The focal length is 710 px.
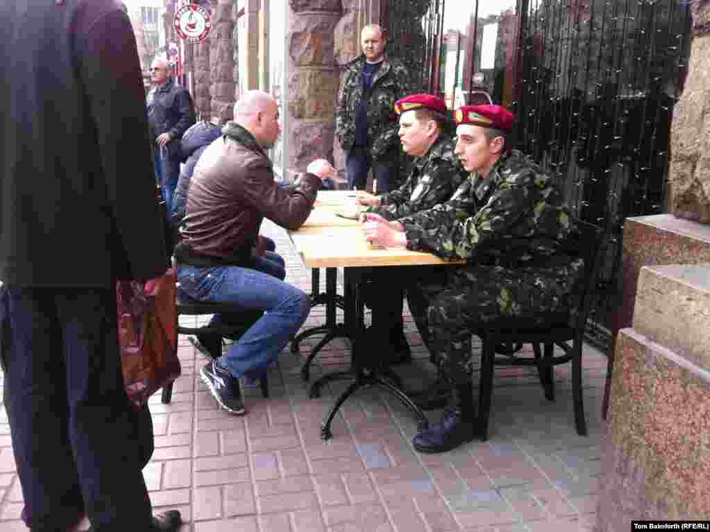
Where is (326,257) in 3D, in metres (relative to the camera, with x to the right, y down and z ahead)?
(-0.12, -0.03, 2.88)

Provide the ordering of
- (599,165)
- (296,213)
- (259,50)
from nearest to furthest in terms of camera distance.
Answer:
(296,213)
(599,165)
(259,50)

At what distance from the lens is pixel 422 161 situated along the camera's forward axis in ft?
12.8

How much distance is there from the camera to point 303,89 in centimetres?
881

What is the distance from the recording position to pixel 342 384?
12.5ft

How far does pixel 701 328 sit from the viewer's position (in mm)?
1860

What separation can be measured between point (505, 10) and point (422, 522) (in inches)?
160

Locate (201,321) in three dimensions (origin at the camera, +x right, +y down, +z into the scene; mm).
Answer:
(-1066, 387, 4935)

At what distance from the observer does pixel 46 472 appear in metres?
2.23

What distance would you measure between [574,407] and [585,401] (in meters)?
0.39

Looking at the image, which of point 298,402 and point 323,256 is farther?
point 298,402

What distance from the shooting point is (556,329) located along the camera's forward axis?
10.5 ft

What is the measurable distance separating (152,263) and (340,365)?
2208mm

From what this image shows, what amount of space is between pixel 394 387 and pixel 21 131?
6.88 ft

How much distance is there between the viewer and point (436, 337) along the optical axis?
3.15m

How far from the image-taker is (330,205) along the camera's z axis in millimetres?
4352

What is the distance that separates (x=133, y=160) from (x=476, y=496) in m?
1.79

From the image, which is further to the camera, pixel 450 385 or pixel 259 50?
pixel 259 50

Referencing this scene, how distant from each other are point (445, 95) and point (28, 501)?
5.11 meters

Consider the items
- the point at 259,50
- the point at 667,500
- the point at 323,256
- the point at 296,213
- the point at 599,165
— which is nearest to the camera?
the point at 667,500

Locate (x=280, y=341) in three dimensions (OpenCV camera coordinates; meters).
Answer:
(-0.36, 0.37, 3.43)

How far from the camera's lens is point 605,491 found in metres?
2.26

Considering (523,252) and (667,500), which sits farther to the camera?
(523,252)
